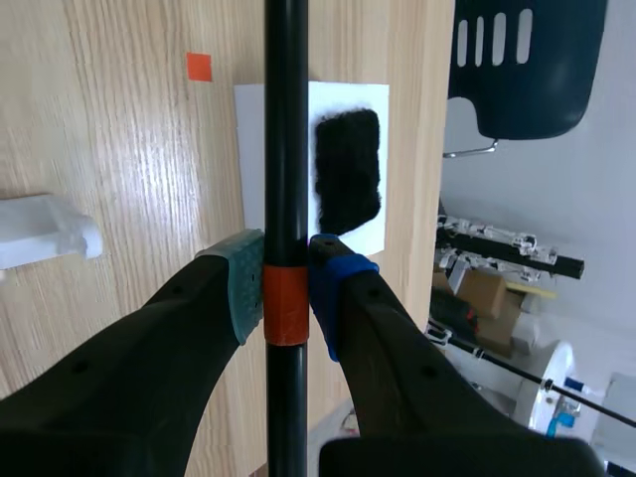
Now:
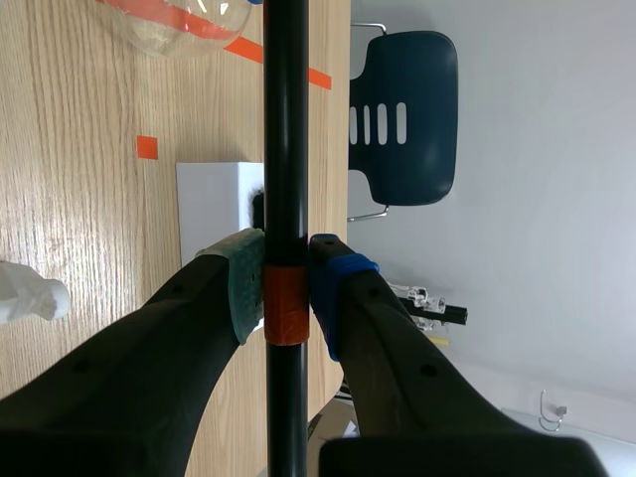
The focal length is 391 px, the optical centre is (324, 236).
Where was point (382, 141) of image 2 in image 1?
[496, 61]
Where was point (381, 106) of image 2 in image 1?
[499, 16]
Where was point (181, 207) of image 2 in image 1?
[240, 137]
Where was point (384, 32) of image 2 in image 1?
out of view
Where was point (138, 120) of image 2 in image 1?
[187, 34]
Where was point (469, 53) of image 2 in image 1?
out of view
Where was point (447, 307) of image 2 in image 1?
[559, 258]
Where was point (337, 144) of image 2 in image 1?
[436, 62]
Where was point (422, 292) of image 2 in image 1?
[531, 240]
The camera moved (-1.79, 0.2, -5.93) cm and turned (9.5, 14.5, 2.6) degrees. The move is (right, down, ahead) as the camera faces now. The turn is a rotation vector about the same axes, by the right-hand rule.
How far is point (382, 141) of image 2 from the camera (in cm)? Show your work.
Match in image 1: (496, 61)
Lens distortion: small
Corrected for the turn = (496, 61) rotated by (-9.5, -14.5, -2.6) degrees = (376, 139)
Parallax in x = 376 - 382 = -6 px, too small to triangulate
Estimated depth ≈ 110.1 cm
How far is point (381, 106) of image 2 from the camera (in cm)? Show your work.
Match in image 1: (499, 16)
Lens distortion: small
Corrected for the turn = (499, 16) rotated by (-9.5, -14.5, -2.6) degrees = (375, 102)
Parallax in x = 375 - 381 = -6 px, too small to triangulate
Estimated depth ≈ 107.9 cm
